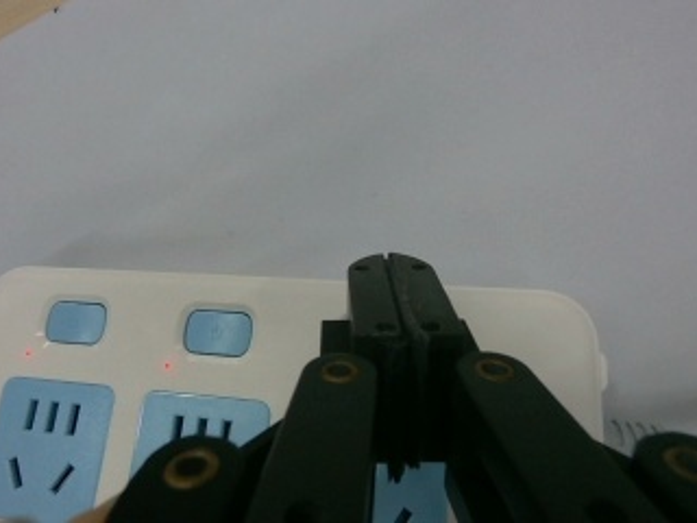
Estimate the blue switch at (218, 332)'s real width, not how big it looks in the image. 1.2 cm.
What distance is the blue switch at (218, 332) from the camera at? 12.2 cm.
